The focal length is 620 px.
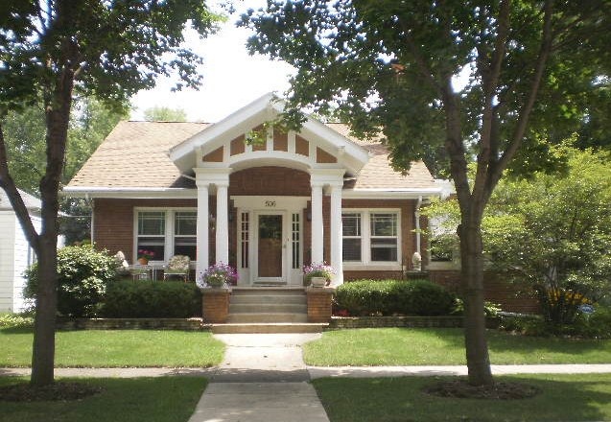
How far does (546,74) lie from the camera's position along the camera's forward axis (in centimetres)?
986

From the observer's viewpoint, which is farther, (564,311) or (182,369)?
(564,311)

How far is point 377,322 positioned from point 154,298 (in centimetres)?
512

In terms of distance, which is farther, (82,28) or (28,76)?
(82,28)

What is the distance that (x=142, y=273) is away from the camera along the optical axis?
16984 millimetres

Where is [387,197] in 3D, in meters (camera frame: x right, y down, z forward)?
(2.38, -0.40, 17.94)

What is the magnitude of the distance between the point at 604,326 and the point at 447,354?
14.6ft

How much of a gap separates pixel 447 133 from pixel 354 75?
2149 millimetres

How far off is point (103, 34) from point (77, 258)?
6.83 metres

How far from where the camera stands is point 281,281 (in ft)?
59.1

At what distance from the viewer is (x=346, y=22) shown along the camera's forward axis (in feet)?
32.0

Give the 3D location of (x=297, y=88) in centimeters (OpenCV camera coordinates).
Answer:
(-13, -205, 1040)

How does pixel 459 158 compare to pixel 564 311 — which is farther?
pixel 564 311

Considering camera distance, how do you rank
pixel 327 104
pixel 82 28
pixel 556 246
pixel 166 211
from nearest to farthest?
pixel 82 28 < pixel 327 104 < pixel 556 246 < pixel 166 211

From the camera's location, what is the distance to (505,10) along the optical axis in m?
8.27

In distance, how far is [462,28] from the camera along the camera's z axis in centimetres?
929

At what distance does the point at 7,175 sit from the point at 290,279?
10738mm

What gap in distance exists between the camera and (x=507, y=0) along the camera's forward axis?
8203mm

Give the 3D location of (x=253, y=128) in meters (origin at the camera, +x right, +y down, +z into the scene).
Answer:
(-1.31, -2.10, 15.72)

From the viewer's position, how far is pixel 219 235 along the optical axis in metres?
15.2

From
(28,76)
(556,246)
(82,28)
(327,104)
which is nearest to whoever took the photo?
(28,76)

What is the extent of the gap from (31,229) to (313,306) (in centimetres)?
766

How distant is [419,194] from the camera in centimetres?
1761
